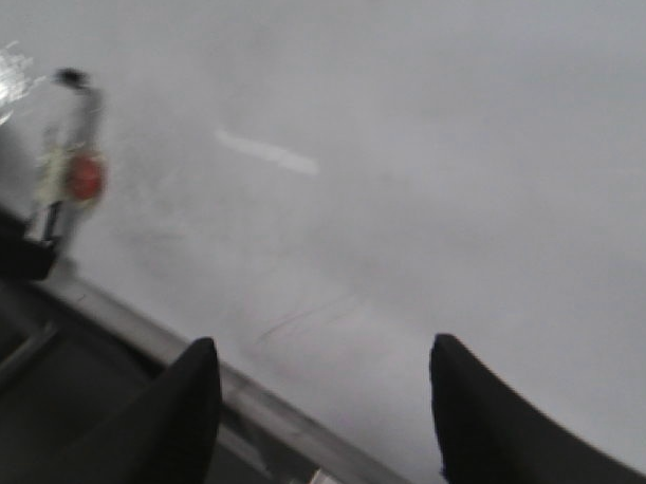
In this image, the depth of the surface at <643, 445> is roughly 192 mm.
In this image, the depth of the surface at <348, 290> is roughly 244 mm.
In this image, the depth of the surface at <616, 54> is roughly 182 mm.
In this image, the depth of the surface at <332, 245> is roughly 245 mm.
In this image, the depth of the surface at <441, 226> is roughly 219 mm.
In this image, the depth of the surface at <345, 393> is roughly 250 mm.
